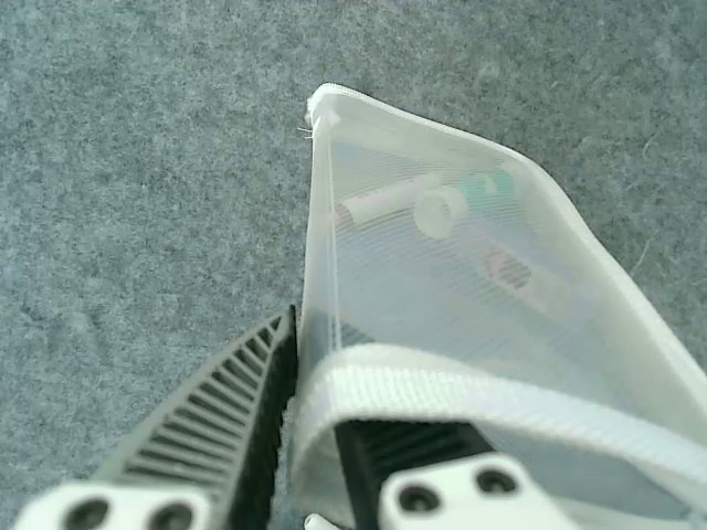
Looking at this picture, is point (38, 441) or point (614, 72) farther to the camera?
point (614, 72)

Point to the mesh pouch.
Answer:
(464, 277)

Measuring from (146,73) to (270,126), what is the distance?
2.70 inches

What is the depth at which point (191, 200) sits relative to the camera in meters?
0.27

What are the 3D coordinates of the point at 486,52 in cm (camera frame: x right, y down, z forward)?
(7.8, -12.5, 29.3)

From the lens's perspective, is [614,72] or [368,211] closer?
[368,211]

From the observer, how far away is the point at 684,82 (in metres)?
0.33

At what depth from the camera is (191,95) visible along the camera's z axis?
0.27 m

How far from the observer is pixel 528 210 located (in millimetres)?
283

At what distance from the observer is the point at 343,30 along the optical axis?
280 millimetres

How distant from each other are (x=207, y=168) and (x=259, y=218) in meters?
0.04

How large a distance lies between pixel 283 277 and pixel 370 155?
0.270 ft

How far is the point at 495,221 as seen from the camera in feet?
0.89

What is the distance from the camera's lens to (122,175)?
263mm

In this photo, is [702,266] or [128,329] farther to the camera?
[702,266]

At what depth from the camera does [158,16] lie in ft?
0.86

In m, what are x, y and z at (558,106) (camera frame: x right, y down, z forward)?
(0.122, -0.096, 0.299)

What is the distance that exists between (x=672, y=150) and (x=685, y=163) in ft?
0.04
